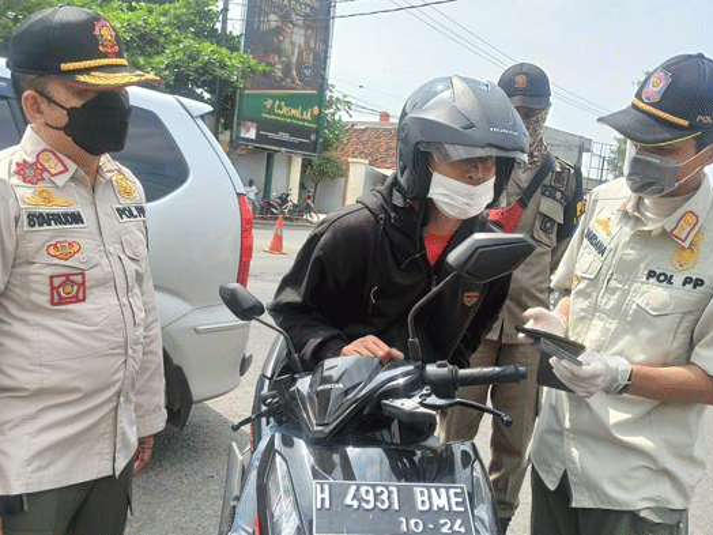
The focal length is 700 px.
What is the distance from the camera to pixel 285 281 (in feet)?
6.48

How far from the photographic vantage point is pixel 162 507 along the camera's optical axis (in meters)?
3.20

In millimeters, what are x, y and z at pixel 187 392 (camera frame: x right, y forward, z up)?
(-816, 3346, -603)

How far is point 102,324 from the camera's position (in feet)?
5.57

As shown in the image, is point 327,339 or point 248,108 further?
point 248,108

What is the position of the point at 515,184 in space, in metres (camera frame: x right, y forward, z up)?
(0.71, 3.12, 0.37)

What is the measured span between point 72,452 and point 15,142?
5.99ft

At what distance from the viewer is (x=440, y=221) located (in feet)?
6.39

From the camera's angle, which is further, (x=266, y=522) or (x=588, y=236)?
(x=588, y=236)

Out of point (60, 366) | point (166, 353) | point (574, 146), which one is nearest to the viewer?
point (60, 366)

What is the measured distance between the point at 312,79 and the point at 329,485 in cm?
2688

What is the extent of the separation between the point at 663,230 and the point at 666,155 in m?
0.20

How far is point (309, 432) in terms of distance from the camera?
1491 mm

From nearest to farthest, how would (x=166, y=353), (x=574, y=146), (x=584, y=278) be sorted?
(x=584, y=278)
(x=166, y=353)
(x=574, y=146)

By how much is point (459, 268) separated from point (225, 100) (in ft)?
76.8

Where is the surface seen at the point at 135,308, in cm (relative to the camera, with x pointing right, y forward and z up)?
(-58, 182, -11)

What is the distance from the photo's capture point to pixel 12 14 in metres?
12.5

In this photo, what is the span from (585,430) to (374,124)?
3855 cm

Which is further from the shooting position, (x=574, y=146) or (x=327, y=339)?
(x=574, y=146)

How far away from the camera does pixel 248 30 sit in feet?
82.0

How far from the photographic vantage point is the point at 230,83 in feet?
69.1

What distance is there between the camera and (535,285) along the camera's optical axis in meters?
3.10

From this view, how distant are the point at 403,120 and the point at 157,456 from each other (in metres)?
2.60
